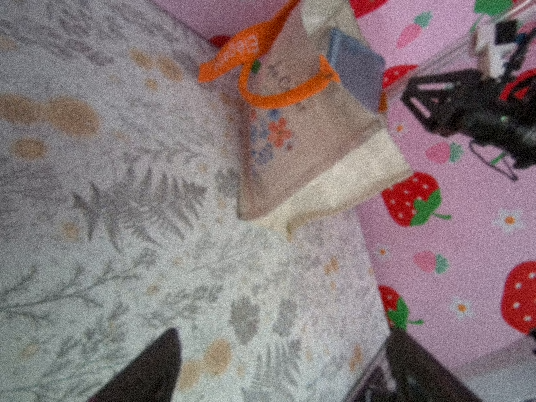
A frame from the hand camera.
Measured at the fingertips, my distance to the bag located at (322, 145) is 24.6 centimetres.
